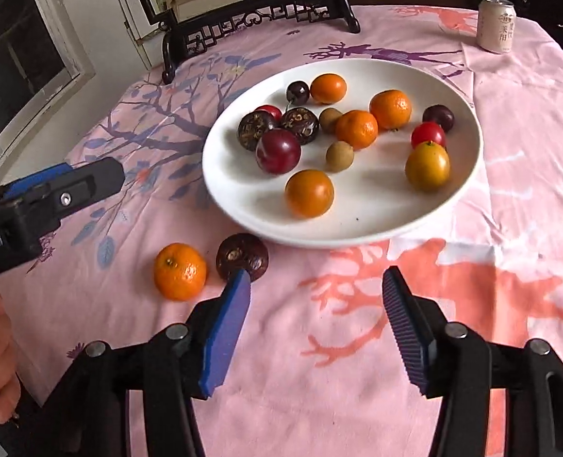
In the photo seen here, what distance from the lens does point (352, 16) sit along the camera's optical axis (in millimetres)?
436

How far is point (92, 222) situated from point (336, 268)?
294 millimetres

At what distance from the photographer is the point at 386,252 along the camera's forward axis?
20.5 centimetres

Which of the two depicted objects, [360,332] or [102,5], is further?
[102,5]

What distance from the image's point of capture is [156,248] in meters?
0.264

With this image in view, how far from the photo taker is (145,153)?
368 mm

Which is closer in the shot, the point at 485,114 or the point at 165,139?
the point at 485,114

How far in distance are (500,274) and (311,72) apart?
0.293 m

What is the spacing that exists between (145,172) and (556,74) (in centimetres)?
58.9

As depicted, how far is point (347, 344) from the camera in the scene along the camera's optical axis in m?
0.178

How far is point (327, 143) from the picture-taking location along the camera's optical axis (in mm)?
273

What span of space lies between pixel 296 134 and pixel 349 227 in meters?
0.107

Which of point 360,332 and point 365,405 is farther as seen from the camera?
point 360,332

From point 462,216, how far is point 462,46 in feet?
1.107

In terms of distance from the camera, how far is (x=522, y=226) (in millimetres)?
177

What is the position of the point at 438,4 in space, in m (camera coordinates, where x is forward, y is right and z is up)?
(0.762, 0.567, 0.831)

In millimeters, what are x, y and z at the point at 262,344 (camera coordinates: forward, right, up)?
(193, -14, -79)

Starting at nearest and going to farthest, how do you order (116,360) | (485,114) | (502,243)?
(116,360), (502,243), (485,114)

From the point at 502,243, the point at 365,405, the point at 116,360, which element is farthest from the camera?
the point at 502,243

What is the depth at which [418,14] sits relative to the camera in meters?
0.450

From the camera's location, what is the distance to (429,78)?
258mm

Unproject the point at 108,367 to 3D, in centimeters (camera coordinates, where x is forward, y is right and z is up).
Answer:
(6.8, -5.0, -4.1)

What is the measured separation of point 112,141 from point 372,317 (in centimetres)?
46.6
